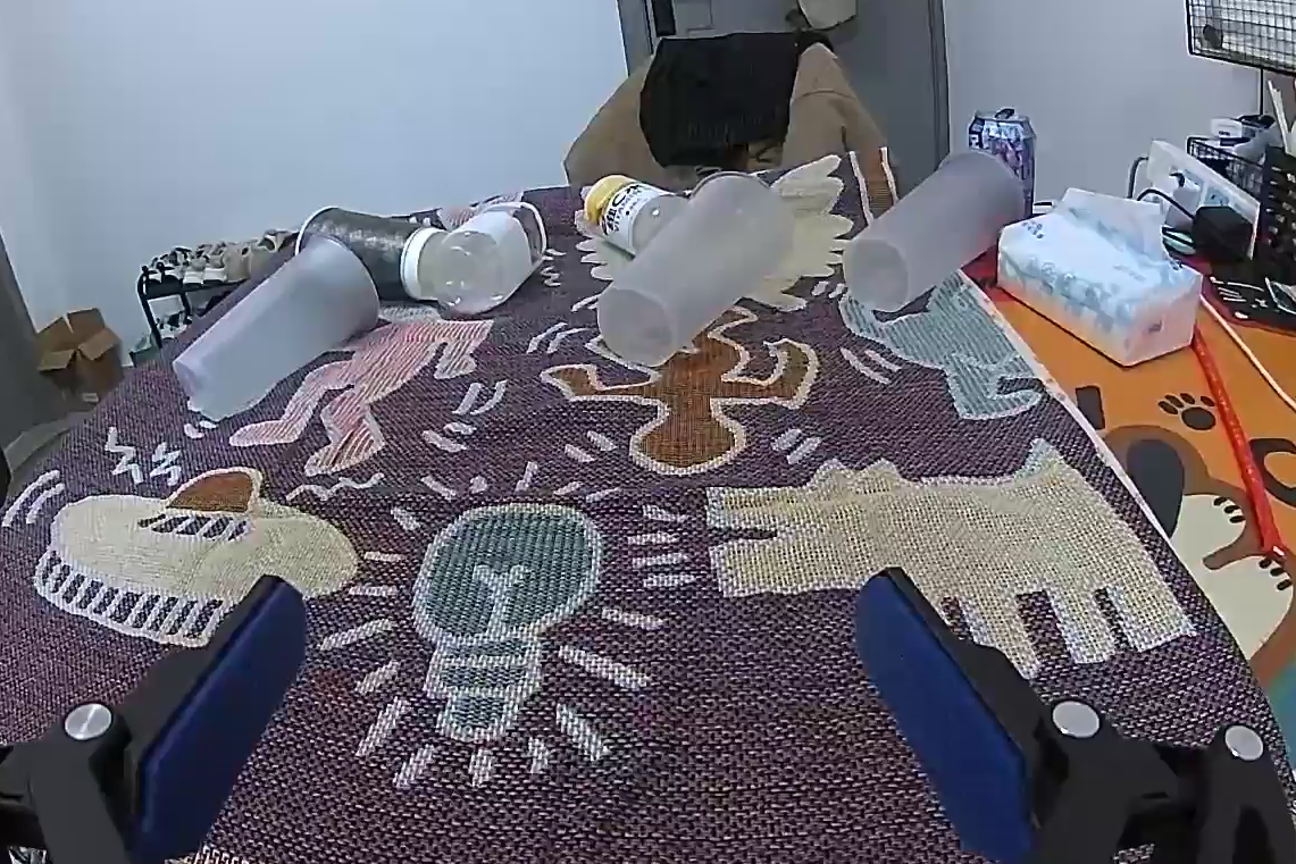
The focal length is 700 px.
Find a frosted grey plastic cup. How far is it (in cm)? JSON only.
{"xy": [733, 234], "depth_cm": 45.1}
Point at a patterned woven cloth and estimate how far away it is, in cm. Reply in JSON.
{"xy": [587, 793], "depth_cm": 18.9}
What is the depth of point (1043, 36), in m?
1.071
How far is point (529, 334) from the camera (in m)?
0.494
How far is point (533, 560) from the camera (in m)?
0.290
